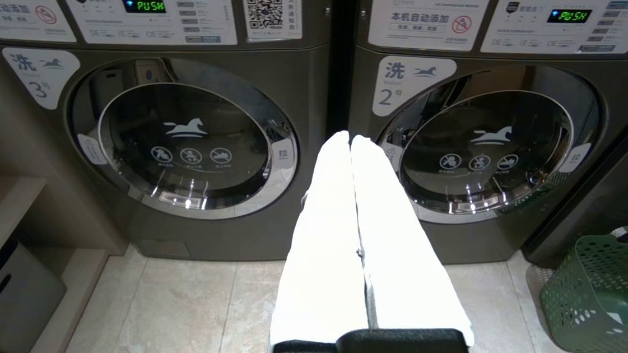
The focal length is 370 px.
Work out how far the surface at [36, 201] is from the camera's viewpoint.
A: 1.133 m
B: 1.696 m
A
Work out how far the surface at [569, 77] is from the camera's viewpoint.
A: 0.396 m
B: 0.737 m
B
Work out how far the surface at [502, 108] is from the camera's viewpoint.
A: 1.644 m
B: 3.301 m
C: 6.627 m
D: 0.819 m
D
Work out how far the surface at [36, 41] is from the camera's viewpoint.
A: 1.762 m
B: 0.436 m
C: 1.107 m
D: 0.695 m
D
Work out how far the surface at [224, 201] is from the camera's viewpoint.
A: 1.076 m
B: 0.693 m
A
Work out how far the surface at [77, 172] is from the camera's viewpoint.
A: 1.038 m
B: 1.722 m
A
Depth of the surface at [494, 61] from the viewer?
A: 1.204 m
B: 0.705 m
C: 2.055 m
B
